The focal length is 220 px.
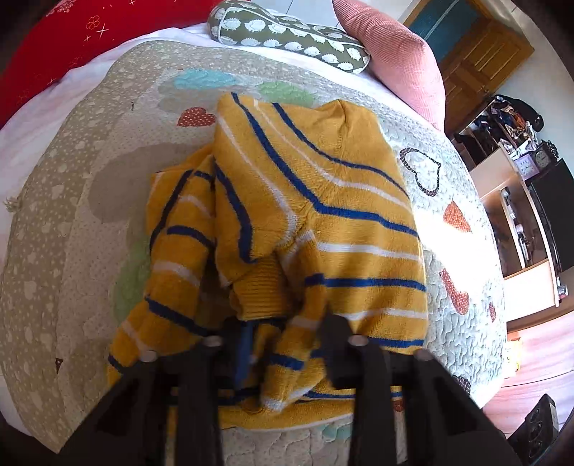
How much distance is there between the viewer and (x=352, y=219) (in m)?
0.128

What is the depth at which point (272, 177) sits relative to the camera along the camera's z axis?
0.118 meters

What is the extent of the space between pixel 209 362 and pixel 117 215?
152mm

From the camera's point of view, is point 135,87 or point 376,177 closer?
point 376,177

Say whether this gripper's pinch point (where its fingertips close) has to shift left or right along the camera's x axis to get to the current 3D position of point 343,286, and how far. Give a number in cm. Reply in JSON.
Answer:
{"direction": "right", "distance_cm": 3.2}

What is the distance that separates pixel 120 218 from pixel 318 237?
0.513ft

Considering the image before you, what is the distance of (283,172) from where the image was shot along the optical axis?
0.401 ft

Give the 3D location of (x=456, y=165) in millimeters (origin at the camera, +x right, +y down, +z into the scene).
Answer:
(458, -203, 431)

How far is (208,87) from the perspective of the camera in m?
0.237

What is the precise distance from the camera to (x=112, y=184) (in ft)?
0.489

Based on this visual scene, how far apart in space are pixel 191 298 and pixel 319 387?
0.087 meters

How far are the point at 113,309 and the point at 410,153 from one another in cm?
46.9

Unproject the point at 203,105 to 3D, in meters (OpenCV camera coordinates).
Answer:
(-0.100, -0.166, 0.221)

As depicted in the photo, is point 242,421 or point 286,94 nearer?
point 242,421

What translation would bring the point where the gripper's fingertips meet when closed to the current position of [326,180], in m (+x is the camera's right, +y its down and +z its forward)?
(0.026, -0.072, 0.002)

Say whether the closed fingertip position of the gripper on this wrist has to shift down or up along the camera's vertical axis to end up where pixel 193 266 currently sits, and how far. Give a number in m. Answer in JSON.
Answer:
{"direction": "up", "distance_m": 0.021}

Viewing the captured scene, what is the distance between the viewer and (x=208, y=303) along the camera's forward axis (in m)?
0.128

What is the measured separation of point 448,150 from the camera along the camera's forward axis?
46.1cm

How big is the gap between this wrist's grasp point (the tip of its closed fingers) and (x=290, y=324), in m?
0.028

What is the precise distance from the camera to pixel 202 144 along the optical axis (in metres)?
0.197

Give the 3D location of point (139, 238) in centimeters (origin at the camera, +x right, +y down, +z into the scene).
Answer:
(-11.4, -0.2, 14.5)

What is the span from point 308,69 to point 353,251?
42.5cm

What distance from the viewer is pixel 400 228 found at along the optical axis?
0.473ft

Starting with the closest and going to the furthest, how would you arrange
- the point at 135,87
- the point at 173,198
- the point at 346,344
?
the point at 346,344 → the point at 173,198 → the point at 135,87

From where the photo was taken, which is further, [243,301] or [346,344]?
[243,301]

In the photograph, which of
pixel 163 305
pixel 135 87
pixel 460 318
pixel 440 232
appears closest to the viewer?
pixel 163 305

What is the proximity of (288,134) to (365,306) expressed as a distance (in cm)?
12.4
